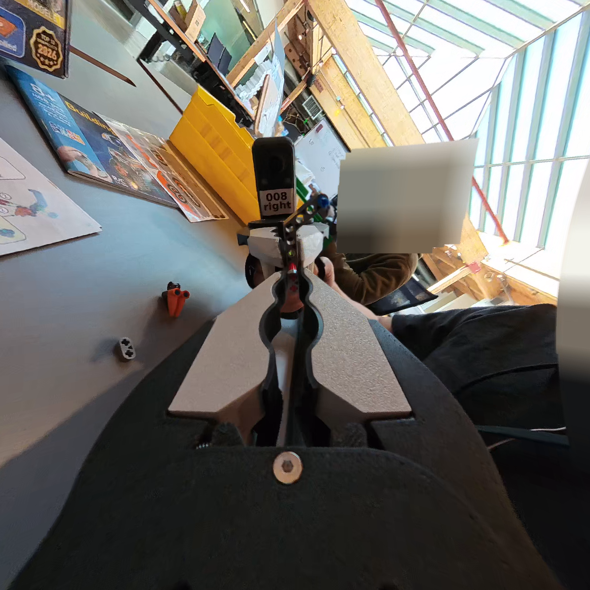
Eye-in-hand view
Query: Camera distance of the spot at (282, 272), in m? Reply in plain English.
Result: Along the camera's viewing axis, the spot at (282, 272) is 0.128 meters out.
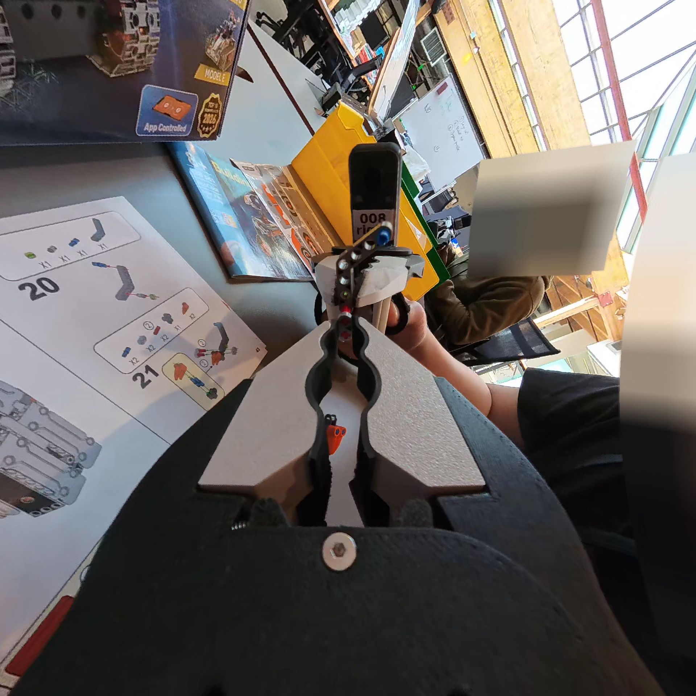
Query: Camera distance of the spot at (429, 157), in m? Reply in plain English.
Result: Along the camera's viewing axis, the spot at (429, 157) is 3.277 meters out.
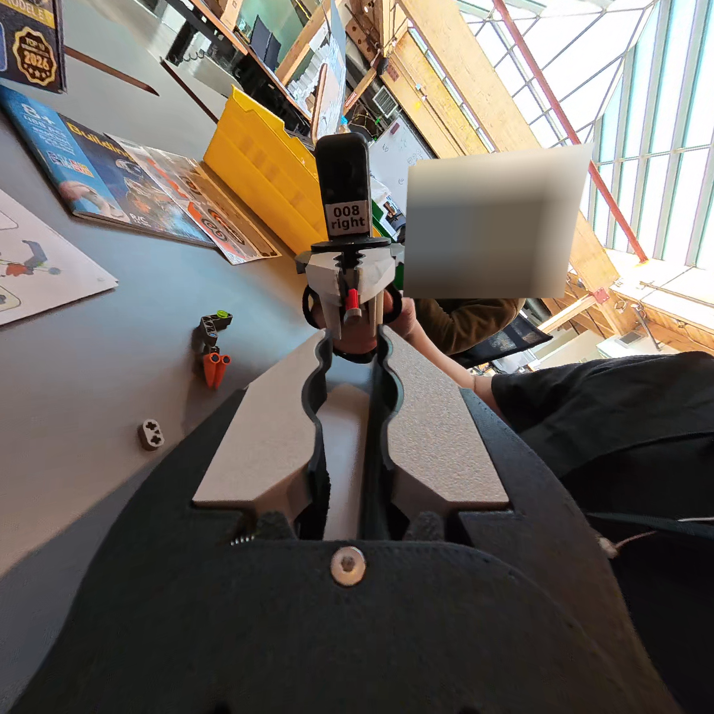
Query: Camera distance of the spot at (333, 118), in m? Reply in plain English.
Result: Along the camera's viewing axis, the spot at (333, 118) is 1.214 meters out.
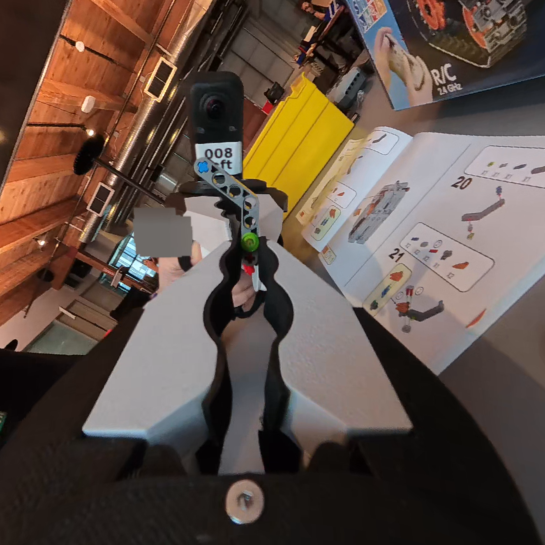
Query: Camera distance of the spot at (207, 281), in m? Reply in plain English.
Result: Along the camera's viewing axis, the spot at (207, 281) is 0.105 meters out.
